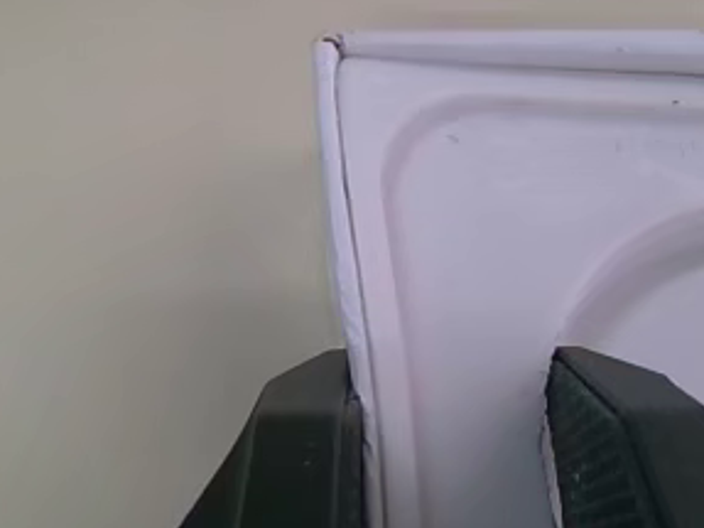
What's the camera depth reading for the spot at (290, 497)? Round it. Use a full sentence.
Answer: The spot at (290, 497) has a depth from the camera of 7 cm.
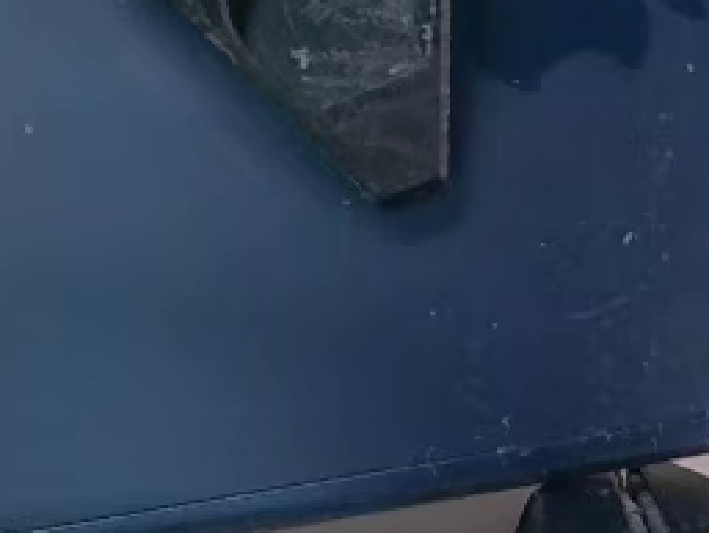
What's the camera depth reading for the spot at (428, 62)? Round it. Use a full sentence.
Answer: The spot at (428, 62) has a depth from the camera of 9 cm.
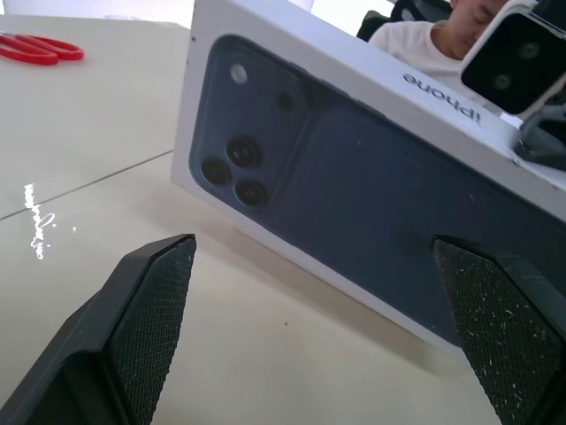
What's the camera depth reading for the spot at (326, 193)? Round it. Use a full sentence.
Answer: The spot at (326, 193) has a depth from the camera of 16 cm.
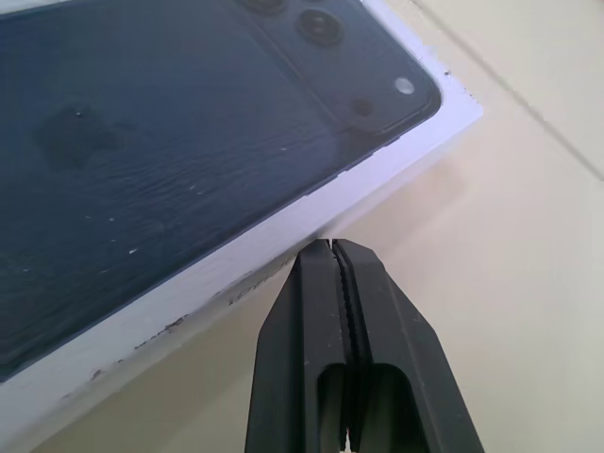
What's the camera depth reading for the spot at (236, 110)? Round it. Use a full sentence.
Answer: The spot at (236, 110) has a depth from the camera of 10 cm.
